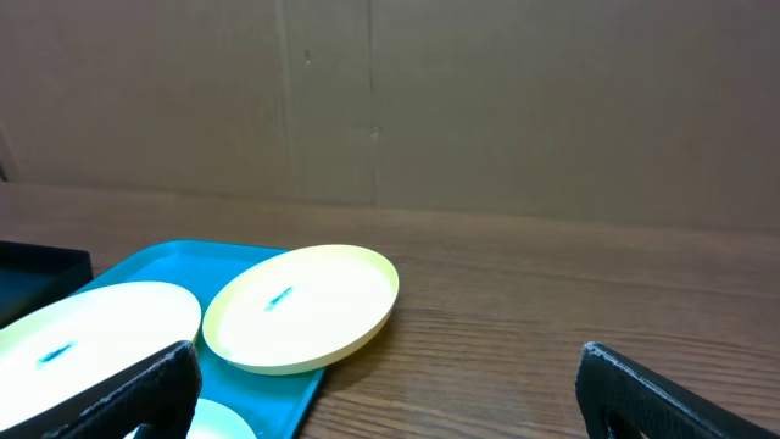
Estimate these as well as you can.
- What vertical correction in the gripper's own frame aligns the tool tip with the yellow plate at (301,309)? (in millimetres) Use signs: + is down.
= 177
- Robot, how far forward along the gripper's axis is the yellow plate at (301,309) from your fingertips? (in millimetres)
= 252
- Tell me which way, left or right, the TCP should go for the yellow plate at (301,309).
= left
